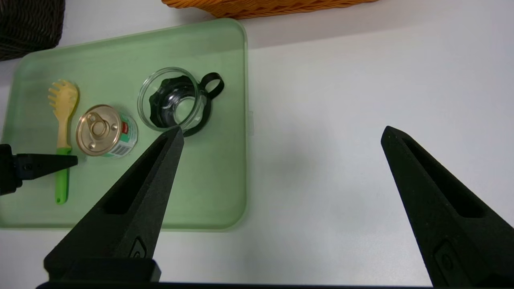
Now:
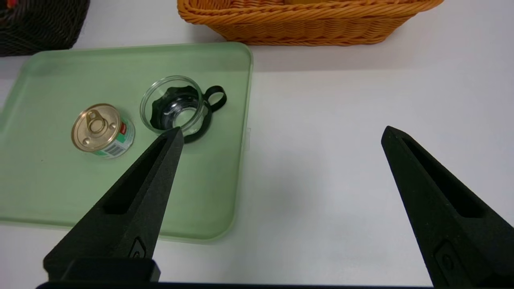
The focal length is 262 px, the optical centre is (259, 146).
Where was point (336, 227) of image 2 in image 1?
[349, 205]
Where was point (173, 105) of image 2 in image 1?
[170, 97]
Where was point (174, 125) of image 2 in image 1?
[175, 118]
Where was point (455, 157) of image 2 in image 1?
[471, 121]
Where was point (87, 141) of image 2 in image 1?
[93, 145]
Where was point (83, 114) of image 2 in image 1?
[83, 118]
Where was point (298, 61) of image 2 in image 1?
[294, 32]
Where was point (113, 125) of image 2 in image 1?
[114, 126]
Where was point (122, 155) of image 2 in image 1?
[128, 153]
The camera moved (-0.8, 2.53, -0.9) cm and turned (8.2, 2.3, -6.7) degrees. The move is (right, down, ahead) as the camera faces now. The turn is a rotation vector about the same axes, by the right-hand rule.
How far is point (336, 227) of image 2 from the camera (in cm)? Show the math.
Same point in image 1: (349, 205)
Lens distortion: small
Without the rotation = (349, 205) rotated by (-8.2, -2.3, 6.7) degrees = (331, 255)
Parallax in y = 255 - 227 = 28 px
Pixels from centre = 255 - 146 = 109 px
Depth = (focal length * move down - pixels from centre * move ahead) / parallax = (262 * 2.53 - 109 * (-0.9)) / 28 = (662.86 - (-98.1)) / 28 = 760.96 / 28 = 27.2 cm
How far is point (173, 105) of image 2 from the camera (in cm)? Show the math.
Same point in image 1: (170, 97)
Lens distortion: small
Without the rotation = (170, 97) rotated by (-8.2, -2.3, 6.7) degrees = (164, 124)
Parallax in y = 124 - 105 = 19 px
Pixels from centre = 124 - 146 = -22 px
Depth = (focal length * move down - pixels from centre * move ahead) / parallax = (262 * 2.53 - (-22) * (-0.9)) / 19 = (662.86 - 19.8) / 19 = 643.06 / 19 = 33.8 cm
